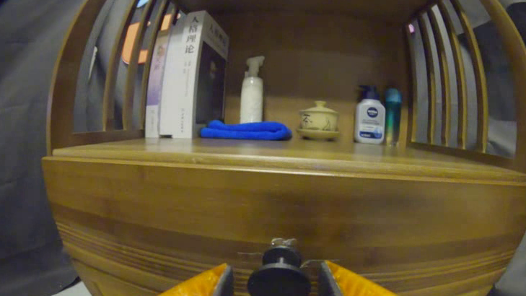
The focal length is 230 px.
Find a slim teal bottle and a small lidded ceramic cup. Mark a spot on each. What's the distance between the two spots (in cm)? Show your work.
Slim teal bottle: at (392, 114), depth ≈ 43.9 cm
Small lidded ceramic cup: at (318, 120), depth ≈ 39.7 cm
Gap across the image ≈ 17.9 cm
Depth gap = 43.9 - 39.7 = 4.2 cm
Straight-line distance = √(gap across the image² + depth gap²) = √(17.9² + 4.2²) = 18.4 cm
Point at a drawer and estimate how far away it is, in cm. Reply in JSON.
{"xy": [285, 222], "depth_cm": 15.3}
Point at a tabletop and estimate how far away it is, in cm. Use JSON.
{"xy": [270, 157], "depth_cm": 16.1}
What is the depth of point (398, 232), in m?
0.148
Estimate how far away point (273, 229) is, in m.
0.155
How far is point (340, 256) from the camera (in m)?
0.154
